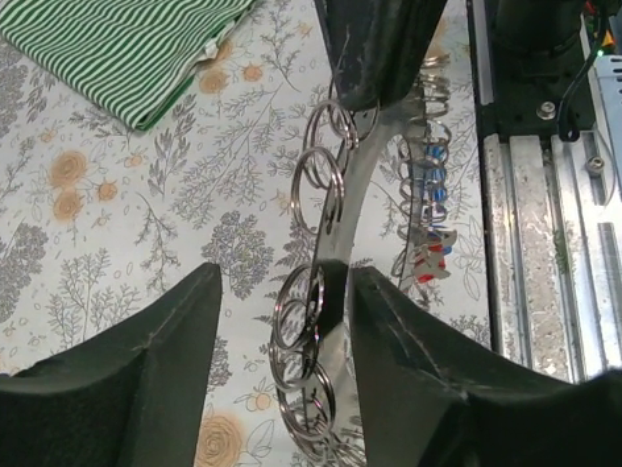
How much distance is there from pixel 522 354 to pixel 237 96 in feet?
1.042

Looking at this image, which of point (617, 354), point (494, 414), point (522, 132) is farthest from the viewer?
point (522, 132)

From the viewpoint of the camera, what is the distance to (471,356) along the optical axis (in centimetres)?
8.4

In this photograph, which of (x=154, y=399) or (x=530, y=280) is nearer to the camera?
(x=154, y=399)

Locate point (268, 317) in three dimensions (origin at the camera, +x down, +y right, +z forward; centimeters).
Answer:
(6.1, -3.2, 37.7)

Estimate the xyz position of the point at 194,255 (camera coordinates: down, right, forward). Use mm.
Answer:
(17, -94, 409)

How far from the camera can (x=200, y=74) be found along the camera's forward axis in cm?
48.9

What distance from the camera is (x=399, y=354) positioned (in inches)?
3.38

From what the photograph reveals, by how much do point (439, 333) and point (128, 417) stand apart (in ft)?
0.180

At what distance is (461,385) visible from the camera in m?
0.067

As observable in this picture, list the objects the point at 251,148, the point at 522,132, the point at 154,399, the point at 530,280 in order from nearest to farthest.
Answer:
the point at 154,399, the point at 530,280, the point at 522,132, the point at 251,148

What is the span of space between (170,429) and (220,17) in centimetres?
46.6

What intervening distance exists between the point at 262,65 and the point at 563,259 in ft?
1.010

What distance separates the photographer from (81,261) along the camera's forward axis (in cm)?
42.5

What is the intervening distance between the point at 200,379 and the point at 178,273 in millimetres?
297

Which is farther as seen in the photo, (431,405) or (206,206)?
(206,206)

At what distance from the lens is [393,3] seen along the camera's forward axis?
0.312 feet

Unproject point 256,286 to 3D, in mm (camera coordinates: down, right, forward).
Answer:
(40, -42, 389)

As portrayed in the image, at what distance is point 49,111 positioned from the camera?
50.7 centimetres

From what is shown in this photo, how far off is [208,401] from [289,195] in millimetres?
167

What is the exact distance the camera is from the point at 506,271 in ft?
1.182

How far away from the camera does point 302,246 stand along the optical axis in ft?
1.298
